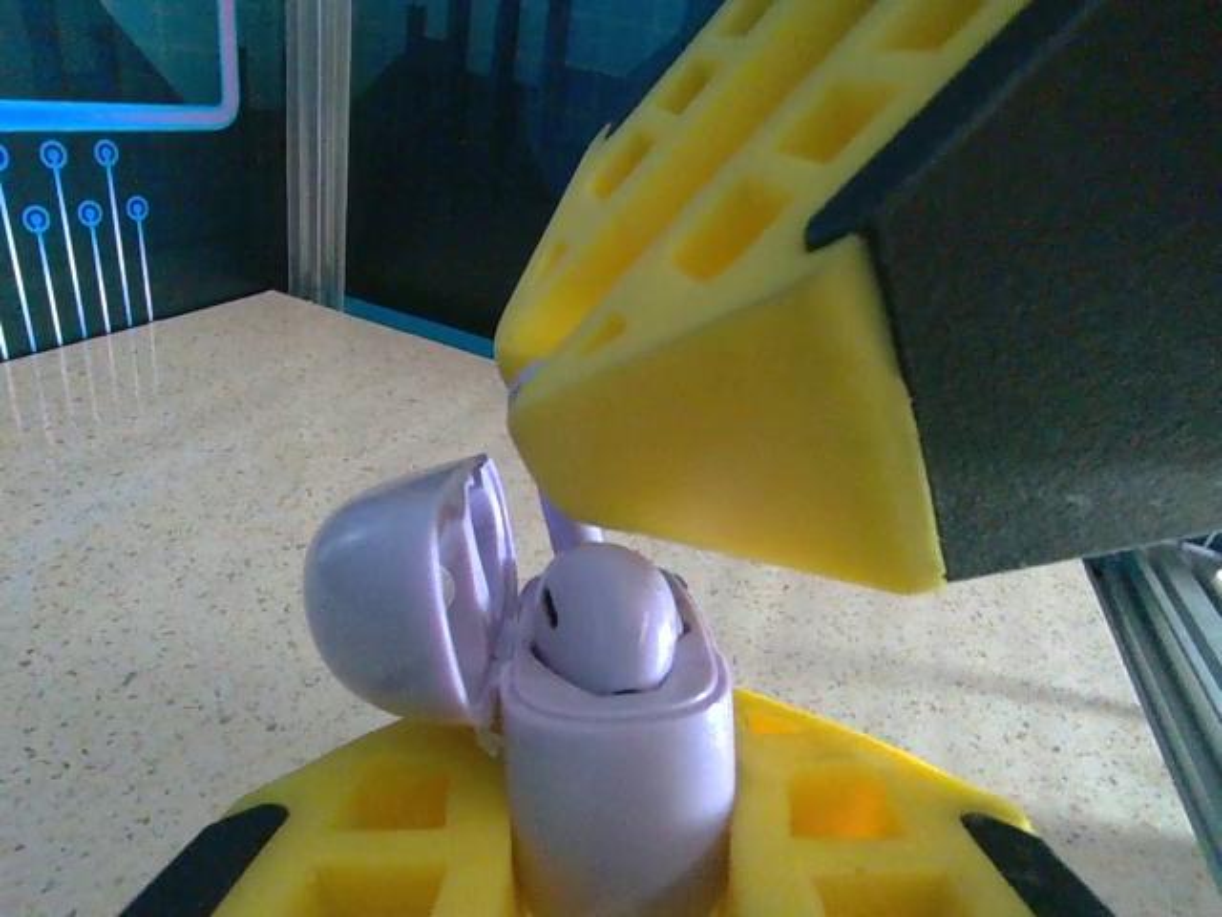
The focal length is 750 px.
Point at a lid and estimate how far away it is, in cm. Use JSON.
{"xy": [409, 564], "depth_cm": 5.6}
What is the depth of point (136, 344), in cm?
53.6
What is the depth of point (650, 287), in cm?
6.6
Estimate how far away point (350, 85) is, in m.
0.645
